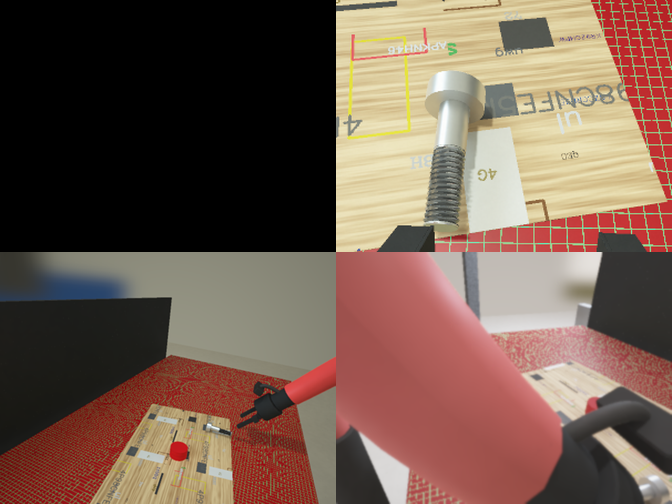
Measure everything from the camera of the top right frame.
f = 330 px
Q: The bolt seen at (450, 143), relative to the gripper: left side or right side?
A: Left
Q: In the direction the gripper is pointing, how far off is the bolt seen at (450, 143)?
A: About 6.3 centimeters
